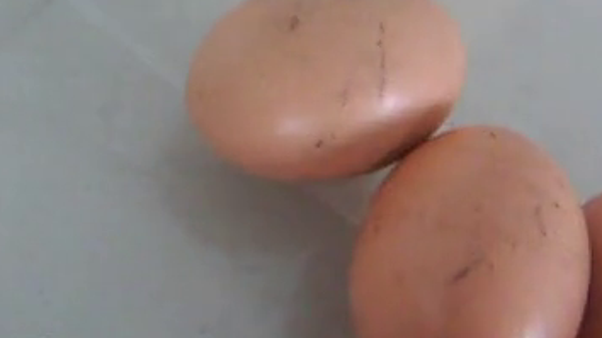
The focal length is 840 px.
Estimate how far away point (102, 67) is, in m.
0.195
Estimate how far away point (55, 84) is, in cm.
18.9
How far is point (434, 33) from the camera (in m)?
0.157
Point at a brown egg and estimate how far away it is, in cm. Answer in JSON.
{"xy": [318, 82], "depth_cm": 15.4}
